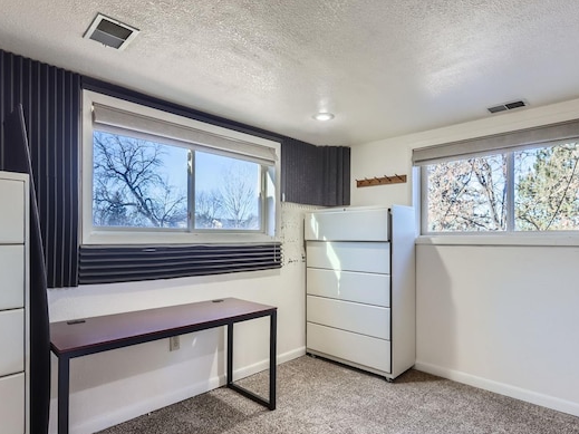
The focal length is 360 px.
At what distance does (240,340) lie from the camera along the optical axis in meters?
3.04

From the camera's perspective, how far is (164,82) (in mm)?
2349

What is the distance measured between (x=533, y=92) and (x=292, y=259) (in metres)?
2.35

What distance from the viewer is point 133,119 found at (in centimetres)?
248

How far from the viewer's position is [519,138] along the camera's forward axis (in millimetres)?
2683

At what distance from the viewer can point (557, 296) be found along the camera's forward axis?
8.05 ft

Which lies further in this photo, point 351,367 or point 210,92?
point 351,367

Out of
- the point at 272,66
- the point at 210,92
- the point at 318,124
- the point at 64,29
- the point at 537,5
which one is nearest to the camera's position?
the point at 537,5

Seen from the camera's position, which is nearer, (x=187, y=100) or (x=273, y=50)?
(x=273, y=50)

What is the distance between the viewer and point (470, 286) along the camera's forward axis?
2890 mm

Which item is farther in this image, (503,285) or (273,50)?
(503,285)

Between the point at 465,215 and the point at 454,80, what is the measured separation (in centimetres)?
133

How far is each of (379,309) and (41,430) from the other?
2337mm

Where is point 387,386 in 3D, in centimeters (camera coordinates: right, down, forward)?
(81, 139, 282)

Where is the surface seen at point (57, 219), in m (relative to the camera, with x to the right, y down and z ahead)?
(-1.32, 0.02, 2.11)

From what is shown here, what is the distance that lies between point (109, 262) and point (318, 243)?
1866 millimetres

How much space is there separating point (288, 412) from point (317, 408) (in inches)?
8.3

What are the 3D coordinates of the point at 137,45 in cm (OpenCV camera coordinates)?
(-76, -87, 191)

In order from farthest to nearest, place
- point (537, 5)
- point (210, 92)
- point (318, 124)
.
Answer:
point (318, 124) → point (210, 92) → point (537, 5)

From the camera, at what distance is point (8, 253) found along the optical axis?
1.58 meters

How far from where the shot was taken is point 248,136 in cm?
316

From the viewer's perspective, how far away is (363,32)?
1.73 metres

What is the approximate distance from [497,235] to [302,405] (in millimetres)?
2023
